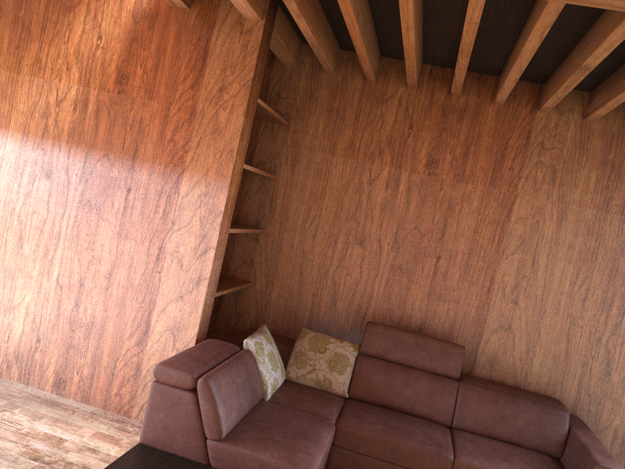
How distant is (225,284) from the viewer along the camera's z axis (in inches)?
135

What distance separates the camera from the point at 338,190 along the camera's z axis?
3670mm

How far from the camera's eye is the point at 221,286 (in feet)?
11.0

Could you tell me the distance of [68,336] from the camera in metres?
3.11

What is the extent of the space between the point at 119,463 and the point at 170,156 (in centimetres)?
157

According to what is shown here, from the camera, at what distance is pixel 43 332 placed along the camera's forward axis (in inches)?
124

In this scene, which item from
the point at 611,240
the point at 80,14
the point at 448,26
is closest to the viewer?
the point at 448,26

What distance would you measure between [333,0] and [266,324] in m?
2.12

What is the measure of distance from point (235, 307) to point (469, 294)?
1593 mm

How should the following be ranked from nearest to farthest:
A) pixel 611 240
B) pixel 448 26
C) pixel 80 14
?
pixel 448 26 → pixel 80 14 → pixel 611 240

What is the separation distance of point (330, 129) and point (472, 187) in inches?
40.2

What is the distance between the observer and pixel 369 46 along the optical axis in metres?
3.09

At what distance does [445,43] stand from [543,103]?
0.73 m

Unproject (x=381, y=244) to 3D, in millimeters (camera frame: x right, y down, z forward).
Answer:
(400, 46, 3619)

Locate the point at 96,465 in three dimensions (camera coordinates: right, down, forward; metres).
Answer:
(-1.04, 1.05, 2.50)

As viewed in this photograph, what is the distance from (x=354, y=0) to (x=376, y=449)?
2.22 m

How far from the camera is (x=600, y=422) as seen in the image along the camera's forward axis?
3.38 m

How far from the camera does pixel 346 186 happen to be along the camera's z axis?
3.66 m

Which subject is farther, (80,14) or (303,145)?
(303,145)

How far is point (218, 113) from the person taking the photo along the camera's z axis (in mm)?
2935

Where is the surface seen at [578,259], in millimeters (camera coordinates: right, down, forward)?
(1611, 139, 3392)

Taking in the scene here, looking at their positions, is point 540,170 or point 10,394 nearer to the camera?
point 10,394

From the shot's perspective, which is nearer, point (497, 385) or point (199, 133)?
point (199, 133)
